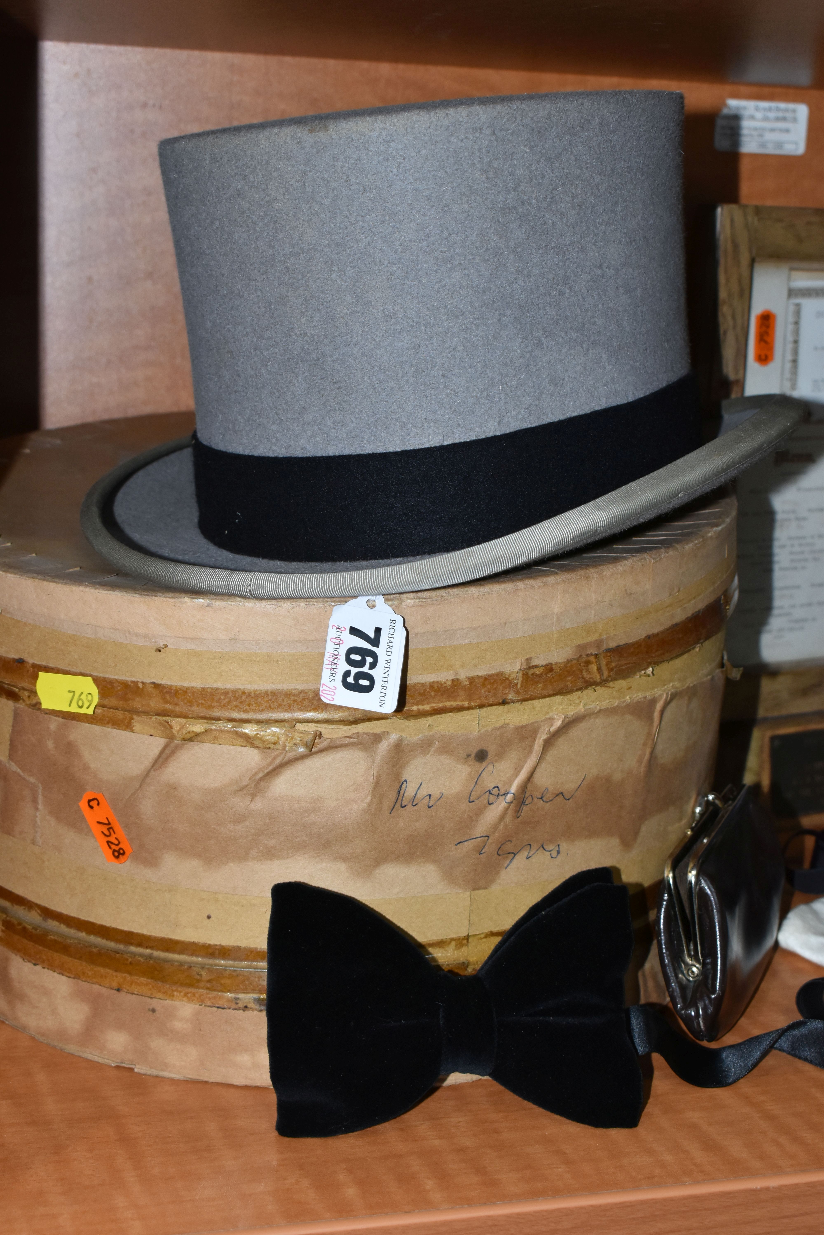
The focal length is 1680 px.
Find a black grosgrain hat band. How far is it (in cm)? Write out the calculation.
Location: (435, 484)
Edges: (201, 525), (698, 440)
Size in the image = sqrt((698 - 201)**2 + (525 - 440)**2) = 504 px
Physical size ~ 20.8 cm
Distance = focal length * physical size / size in the image = 1680 * 20.8 / 504 = 69.3 cm
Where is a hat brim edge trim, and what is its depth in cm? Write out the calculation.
Location: (471, 558)
Edges: (105, 558), (802, 415)
Size in the image = sqrt((802 - 105)**2 + (558 - 415)**2) = 712 px
Physical size ~ 27.9 cm
Distance = focal length * physical size / size in the image = 1680 * 27.9 / 712 = 65.8 cm
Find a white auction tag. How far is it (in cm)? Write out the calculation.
Location: (363, 656)
Edges: (358, 706), (368, 597)
Size in the image = sqrt((368 - 358)**2 + (706 - 597)**2) = 109 px
Physical size ~ 4.2 cm
Distance = focal length * physical size / size in the image = 1680 * 4.2 / 109 = 64.7 cm
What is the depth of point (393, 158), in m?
0.645
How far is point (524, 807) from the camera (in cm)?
68.7
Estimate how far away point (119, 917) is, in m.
0.699
